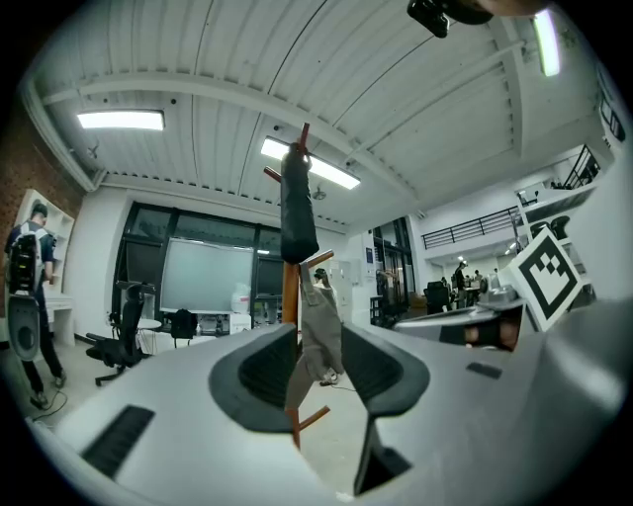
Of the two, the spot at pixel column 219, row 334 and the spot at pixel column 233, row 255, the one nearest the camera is the spot at pixel column 219, row 334.
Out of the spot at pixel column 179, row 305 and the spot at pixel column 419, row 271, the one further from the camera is the spot at pixel column 419, row 271.
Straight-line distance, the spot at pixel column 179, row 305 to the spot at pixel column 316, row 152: 2.97m.
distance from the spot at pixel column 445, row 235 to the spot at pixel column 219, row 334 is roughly 8.78m
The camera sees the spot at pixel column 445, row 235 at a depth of 5.67m.
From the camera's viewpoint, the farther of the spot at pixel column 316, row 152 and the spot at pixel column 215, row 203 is the spot at pixel column 215, row 203.
